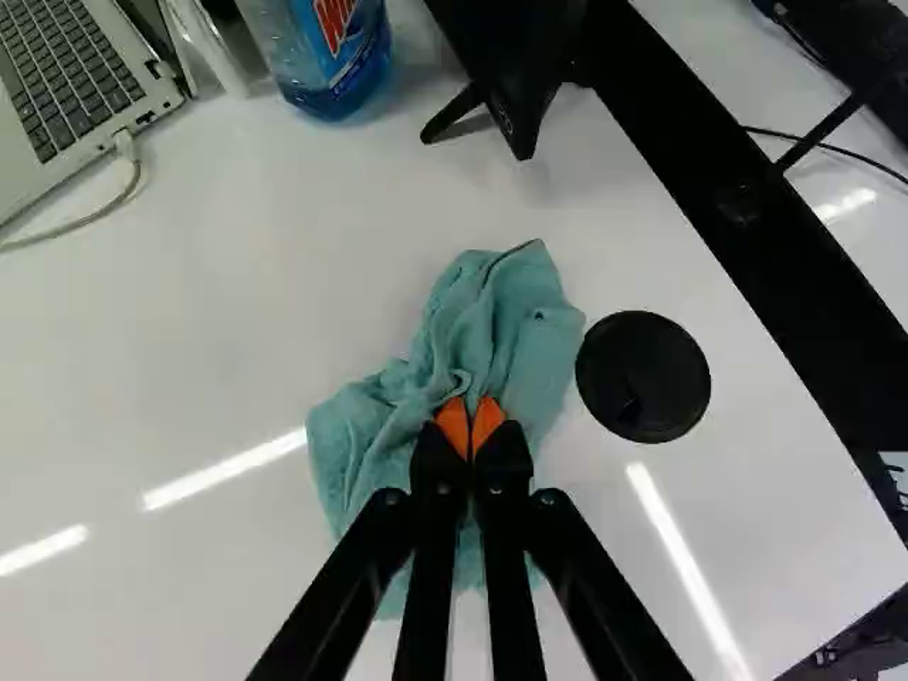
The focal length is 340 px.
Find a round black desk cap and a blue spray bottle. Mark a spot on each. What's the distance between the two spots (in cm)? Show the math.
Round black desk cap: at (641, 378), depth: about 22.8 cm
Blue spray bottle: at (322, 50), depth: about 23.2 cm
Gap across the image: about 31.5 cm
Depth gap = 23.2 - 22.8 = 0.4 cm
Distance = sqrt(gap across the image^2 + depth gap^2) = sqrt(31.5^2 + 0.4^2) = 31.5 cm
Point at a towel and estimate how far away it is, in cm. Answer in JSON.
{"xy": [504, 325], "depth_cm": 22.0}
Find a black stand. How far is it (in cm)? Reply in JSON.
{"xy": [518, 56], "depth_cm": 17.6}
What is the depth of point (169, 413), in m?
0.225
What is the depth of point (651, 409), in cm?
22.3
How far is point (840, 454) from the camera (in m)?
0.217
